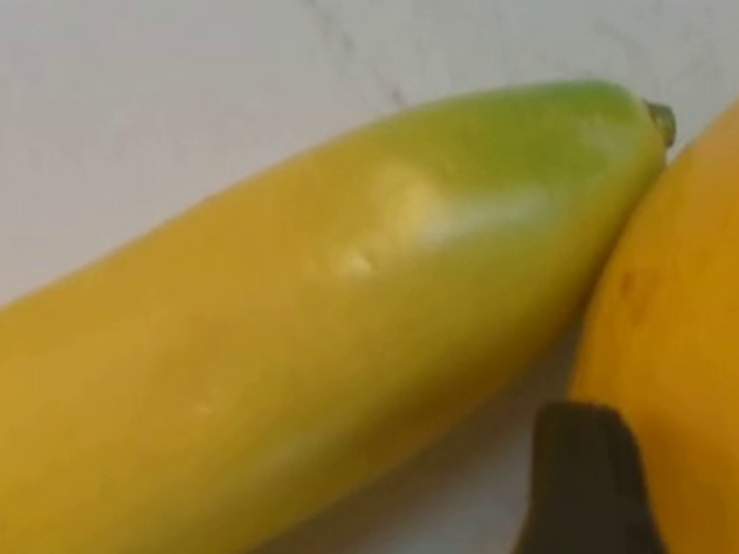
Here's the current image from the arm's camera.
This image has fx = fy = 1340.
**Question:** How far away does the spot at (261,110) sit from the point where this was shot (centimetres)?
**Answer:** about 15.7 centimetres

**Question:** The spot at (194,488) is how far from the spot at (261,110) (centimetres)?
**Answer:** about 4.9 centimetres

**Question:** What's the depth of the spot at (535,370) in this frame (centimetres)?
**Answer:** about 15.4 centimetres

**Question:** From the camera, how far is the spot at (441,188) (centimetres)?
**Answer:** about 12.6 centimetres

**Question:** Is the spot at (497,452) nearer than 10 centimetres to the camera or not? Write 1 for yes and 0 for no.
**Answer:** 0

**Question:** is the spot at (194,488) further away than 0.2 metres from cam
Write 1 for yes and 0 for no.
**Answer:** 0

